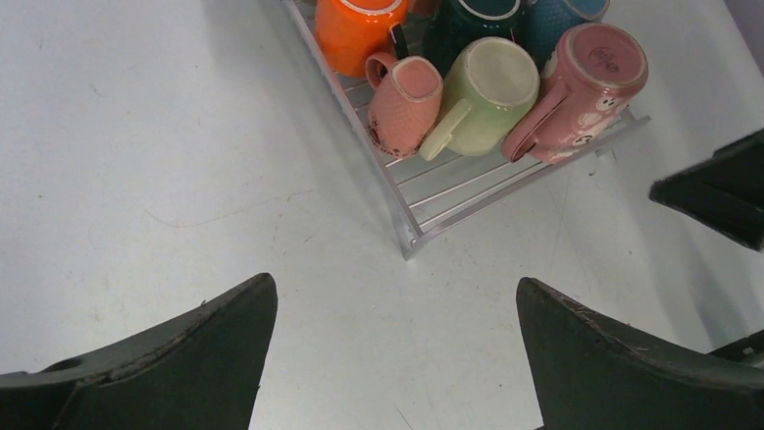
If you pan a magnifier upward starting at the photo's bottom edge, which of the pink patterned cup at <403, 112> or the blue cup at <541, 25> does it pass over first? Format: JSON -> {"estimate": "the pink patterned cup"}
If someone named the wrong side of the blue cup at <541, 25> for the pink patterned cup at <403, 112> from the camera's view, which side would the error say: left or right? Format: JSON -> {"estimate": "right"}
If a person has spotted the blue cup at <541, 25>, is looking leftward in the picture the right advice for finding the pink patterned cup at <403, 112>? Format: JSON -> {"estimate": "yes"}
